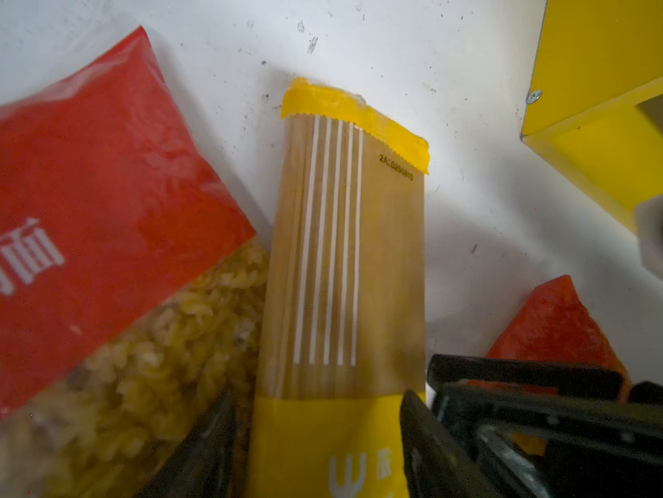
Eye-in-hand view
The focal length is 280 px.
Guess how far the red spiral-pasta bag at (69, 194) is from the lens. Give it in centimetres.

Close to 7.2 centimetres.

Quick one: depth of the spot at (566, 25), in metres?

That's 0.232 metres.

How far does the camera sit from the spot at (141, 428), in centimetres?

Estimated at 7.2 centimetres.

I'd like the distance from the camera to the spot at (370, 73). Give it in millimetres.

173 millimetres or so.

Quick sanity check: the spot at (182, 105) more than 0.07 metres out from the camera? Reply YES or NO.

YES

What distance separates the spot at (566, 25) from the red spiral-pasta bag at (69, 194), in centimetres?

Around 34.1 centimetres, point to point.

